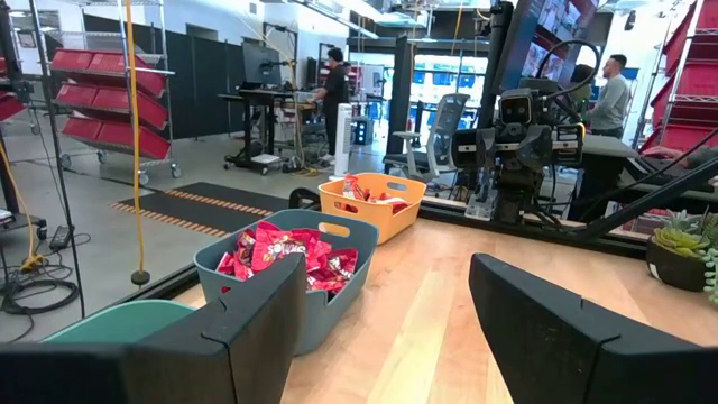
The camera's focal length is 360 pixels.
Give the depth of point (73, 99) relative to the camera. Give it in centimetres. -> 365.9
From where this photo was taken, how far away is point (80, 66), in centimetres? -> 354.5
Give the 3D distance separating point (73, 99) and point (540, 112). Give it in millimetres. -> 4560
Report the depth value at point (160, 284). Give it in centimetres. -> 41.4
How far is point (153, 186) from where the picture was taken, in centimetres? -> 370.7
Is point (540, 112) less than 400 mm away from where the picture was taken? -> no
